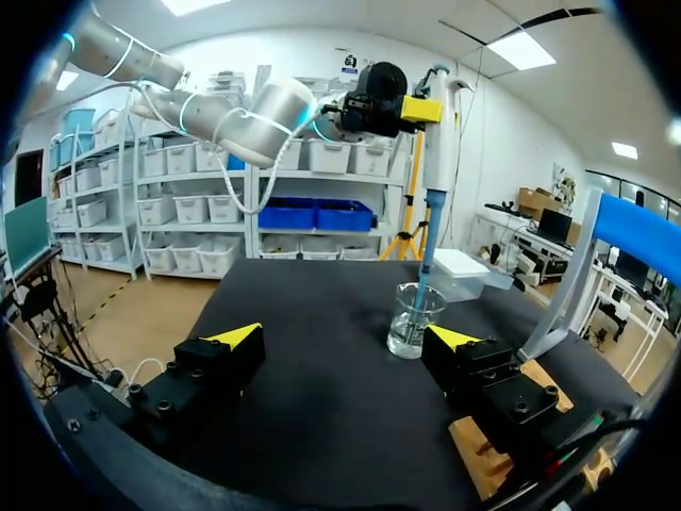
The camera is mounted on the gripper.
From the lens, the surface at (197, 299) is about 57.9 in away.
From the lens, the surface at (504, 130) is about 84.4 in away.
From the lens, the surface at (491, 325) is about 12.5 in away.
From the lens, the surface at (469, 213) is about 96.6 in away.
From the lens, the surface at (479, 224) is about 95.5 in away.
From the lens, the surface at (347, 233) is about 66.4 in away.
